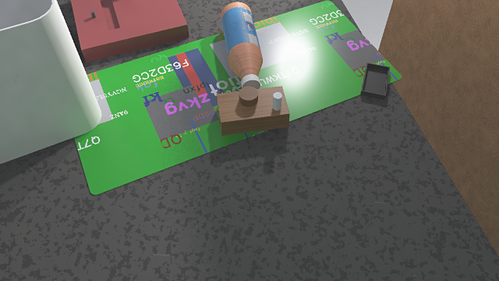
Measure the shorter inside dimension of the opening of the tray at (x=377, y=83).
3.7 cm.
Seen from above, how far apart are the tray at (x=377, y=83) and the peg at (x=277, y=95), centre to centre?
19.4 cm.
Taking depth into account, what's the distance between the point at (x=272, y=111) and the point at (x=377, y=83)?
20.9 cm.
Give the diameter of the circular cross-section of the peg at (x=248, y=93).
3.0 cm.
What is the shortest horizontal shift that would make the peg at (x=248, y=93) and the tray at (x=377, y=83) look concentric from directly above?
23.0 cm.
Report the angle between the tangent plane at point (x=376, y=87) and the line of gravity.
90°.
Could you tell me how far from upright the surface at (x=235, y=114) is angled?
90°.
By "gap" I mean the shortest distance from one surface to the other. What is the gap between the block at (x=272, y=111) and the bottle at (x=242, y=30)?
1.1 cm.
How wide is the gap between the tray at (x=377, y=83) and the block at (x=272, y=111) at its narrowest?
13.5 cm.
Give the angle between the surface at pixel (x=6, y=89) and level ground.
90°.
